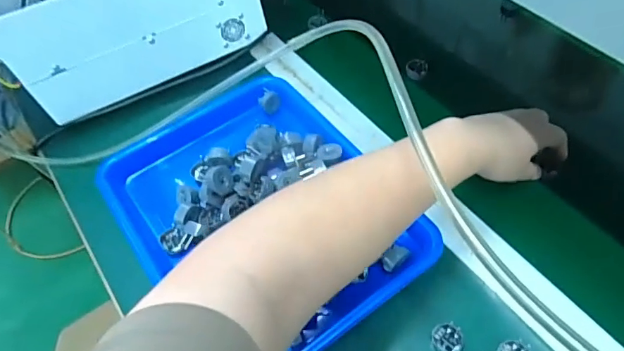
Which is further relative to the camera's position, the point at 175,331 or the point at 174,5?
the point at 174,5

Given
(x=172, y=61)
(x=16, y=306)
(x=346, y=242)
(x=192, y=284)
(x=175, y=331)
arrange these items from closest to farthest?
1. (x=175, y=331)
2. (x=192, y=284)
3. (x=346, y=242)
4. (x=172, y=61)
5. (x=16, y=306)

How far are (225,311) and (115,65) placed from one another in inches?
18.37

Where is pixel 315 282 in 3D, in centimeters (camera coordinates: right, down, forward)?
(0.4, 6.9, 29.5)

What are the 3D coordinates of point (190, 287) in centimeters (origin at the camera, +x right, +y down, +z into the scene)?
(-6.5, 6.3, 26.4)

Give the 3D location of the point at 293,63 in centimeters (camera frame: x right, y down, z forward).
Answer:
(-2.2, -15.3, 65.5)

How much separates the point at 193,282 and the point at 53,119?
0.445 m

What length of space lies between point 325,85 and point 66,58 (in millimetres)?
306

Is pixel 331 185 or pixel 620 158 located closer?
pixel 331 185

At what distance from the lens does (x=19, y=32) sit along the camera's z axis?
54.6 centimetres

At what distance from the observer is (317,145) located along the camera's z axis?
1.759 feet

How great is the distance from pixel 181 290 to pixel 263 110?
1.264 ft

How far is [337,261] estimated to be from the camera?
306 millimetres

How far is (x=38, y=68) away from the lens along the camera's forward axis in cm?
57.5

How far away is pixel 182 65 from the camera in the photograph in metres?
0.660

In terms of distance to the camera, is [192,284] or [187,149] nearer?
[192,284]

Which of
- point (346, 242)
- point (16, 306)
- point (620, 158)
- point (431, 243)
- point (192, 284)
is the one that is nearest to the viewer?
point (192, 284)

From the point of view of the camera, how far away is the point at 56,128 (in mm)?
631

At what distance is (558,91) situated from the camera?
108.8 centimetres

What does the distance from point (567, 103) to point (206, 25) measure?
0.867 m

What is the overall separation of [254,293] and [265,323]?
1.9cm

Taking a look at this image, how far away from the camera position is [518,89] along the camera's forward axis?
1.197m

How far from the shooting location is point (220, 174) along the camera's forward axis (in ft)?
1.640
